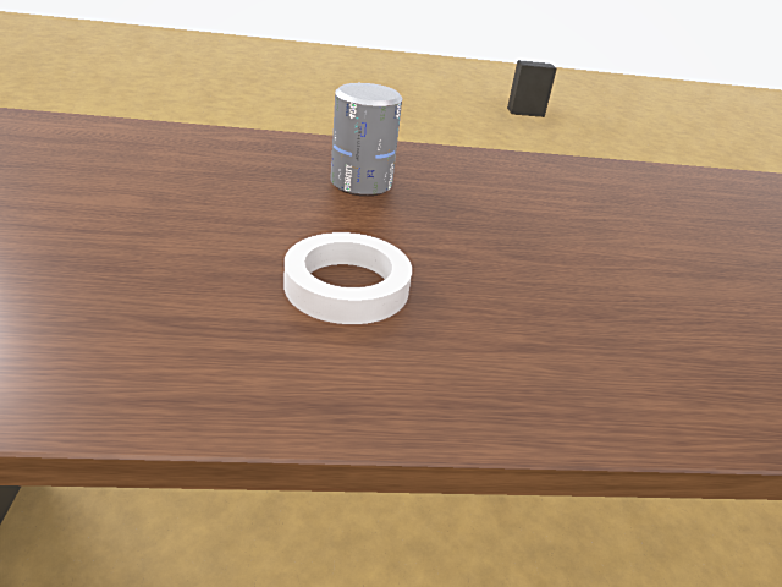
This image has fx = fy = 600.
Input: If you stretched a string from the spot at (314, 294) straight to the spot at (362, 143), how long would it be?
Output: 24.1 cm.
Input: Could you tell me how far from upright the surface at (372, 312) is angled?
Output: 0 deg.
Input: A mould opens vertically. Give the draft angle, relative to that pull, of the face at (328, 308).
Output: 0 deg.
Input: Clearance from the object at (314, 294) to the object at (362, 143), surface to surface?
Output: 13.2 cm.
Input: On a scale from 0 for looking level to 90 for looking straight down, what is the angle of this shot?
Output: 34 deg.
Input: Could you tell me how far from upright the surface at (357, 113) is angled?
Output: 0 deg.
